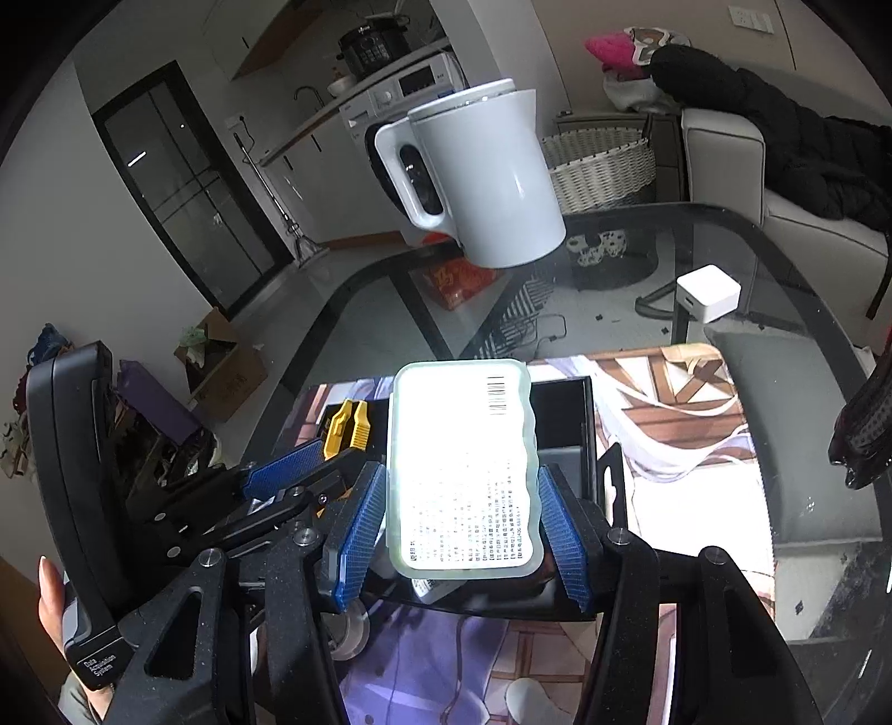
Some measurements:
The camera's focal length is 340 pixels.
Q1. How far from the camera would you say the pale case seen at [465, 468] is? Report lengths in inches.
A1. Somewhere near 4.3 inches.

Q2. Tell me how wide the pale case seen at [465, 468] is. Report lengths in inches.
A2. It measures about 2.0 inches.

